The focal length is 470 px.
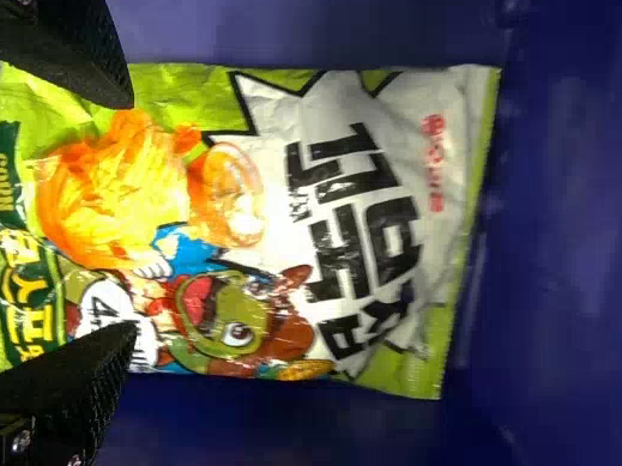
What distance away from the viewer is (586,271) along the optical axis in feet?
0.59

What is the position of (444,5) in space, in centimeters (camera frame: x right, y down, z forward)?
(6.6, -11.4, 22.9)

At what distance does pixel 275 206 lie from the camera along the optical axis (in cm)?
19.8

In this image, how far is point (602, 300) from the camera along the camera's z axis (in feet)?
0.56

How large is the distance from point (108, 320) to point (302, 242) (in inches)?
3.62

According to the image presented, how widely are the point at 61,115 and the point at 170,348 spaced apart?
0.11m

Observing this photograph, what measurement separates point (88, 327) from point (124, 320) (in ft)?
0.06

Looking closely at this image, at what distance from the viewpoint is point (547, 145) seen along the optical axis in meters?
0.20

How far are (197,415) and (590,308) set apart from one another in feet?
0.58

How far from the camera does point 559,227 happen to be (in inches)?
7.73

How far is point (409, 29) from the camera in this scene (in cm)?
23.1

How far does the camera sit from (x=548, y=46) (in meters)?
0.21

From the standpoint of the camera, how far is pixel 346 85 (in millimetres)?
209

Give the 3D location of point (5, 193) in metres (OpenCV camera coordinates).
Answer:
(-0.129, -0.017, 0.198)

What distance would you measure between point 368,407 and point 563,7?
208mm

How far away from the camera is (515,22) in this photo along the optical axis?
0.23m

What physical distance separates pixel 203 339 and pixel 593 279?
16.0 centimetres

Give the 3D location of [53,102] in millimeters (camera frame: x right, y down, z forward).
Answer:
(-110, -56, 199)
